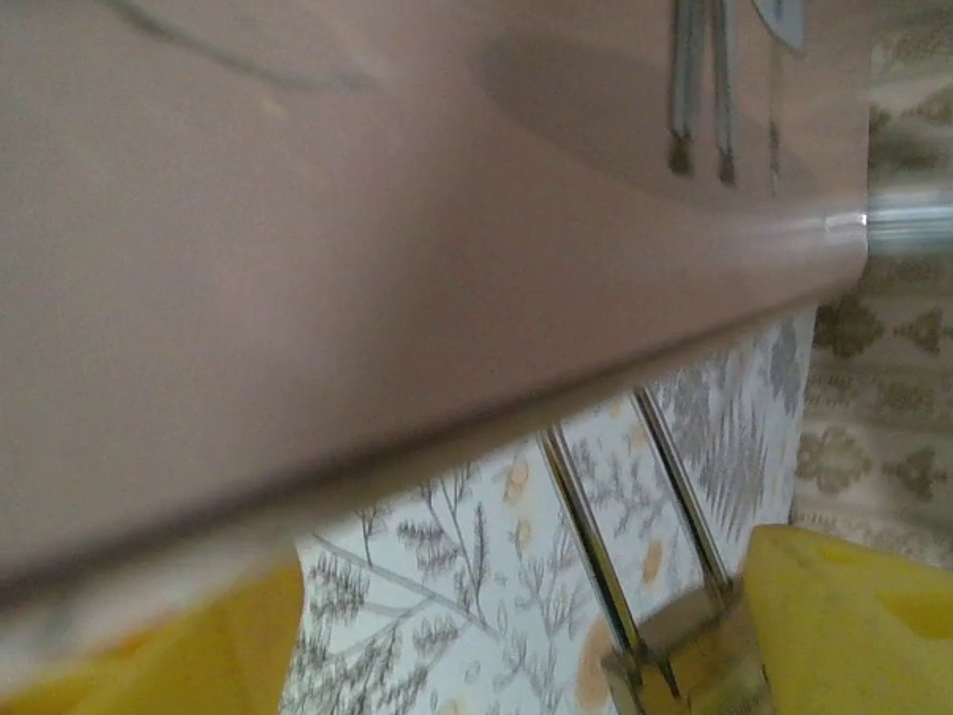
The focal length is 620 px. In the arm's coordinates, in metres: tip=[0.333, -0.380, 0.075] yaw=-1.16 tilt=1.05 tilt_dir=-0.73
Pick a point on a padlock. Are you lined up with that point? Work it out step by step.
Padlock: pixel (689, 658)
Going straight down, the gripper lands at: (290, 500)
Gap right in the image ≈ 0.013 m
Gap up in the image ≈ -0.015 m
Image right, in the arm's axes = (cos(yaw), sin(yaw)) = (cos(-1.16), sin(-1.16)) = (0.399, -0.917)
Image up, in the arm's axes = (-sin(yaw), cos(yaw)) = (0.917, 0.399)
Move = gap right × image right + gap up × image up = 0.013 × (0.399, -0.917) + (-0.015) × (0.917, 0.399) = (-0.009, -0.018) m
New position = tip + move = (0.333, -0.380) + (-0.009, -0.018) = (0.324, -0.398) m
Length of the move = √((-0.009)² + (-0.018)²) = 0.02012 m
Lined up (within 0.02 m)? 0.02012 ≥ 0.02, so no
